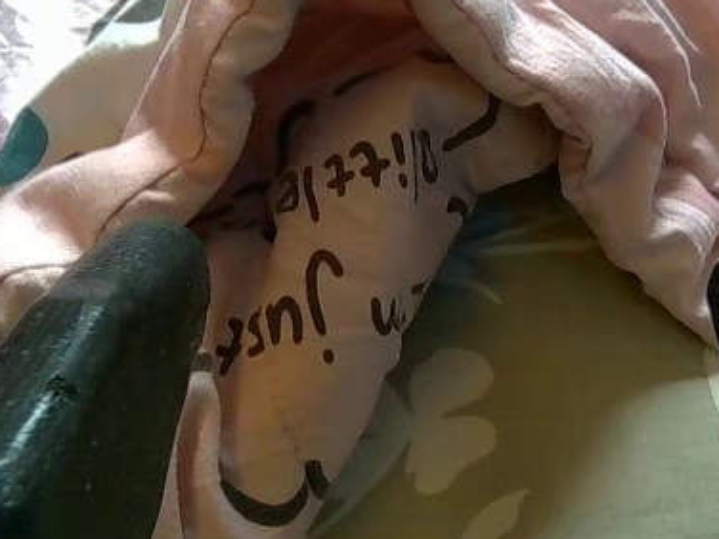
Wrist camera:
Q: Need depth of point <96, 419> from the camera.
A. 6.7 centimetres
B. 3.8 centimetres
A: A
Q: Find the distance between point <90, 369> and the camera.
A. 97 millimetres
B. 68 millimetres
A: B
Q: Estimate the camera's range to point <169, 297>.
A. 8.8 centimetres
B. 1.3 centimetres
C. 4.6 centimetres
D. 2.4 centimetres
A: A
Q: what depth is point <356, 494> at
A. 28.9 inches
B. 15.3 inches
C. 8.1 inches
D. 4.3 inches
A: C
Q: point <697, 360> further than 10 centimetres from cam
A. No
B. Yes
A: B
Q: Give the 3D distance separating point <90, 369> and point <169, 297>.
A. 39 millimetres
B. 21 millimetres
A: B
